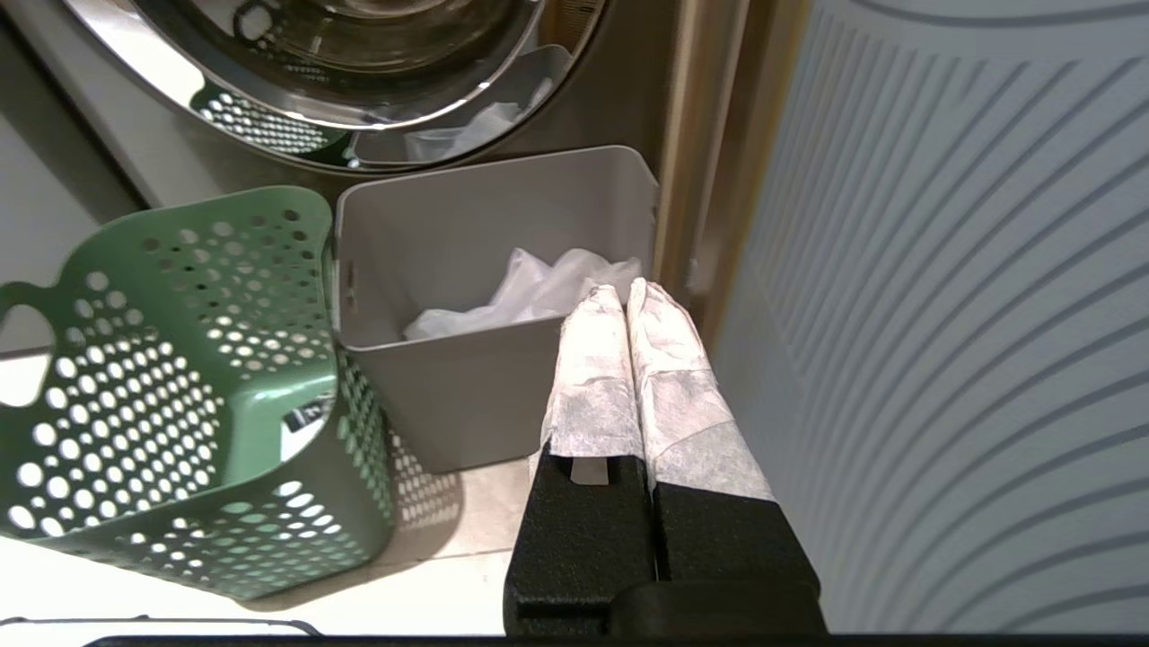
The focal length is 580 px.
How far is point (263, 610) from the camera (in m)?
0.66
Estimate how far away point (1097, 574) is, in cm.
16.2
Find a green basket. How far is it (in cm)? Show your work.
Location: (153, 486)
Edge pixels: (140, 212), (214, 591)
Size in the image = sqrt((214 - 140)^2 + (591 - 212)^2) = 386 px
Real size: about 42.1 cm
Distance = focal length * real size / size in the image = 580 * 42.1 / 386 = 63.3 cm
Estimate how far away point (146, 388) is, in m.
0.67
